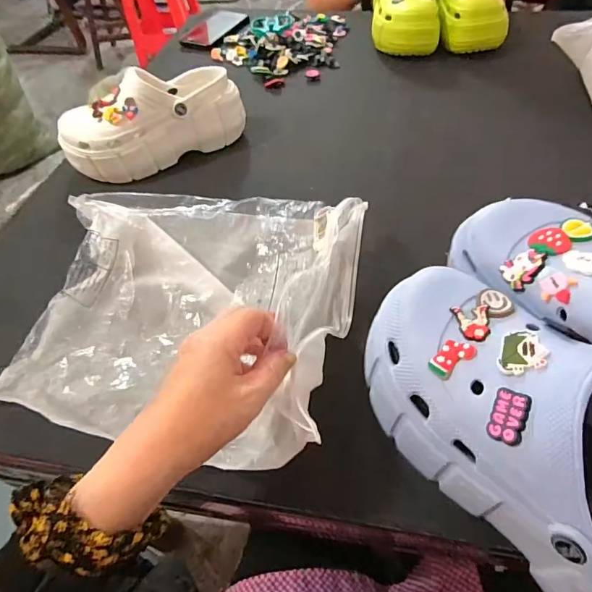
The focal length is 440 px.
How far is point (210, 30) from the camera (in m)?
0.914
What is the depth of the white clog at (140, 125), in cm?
60.7
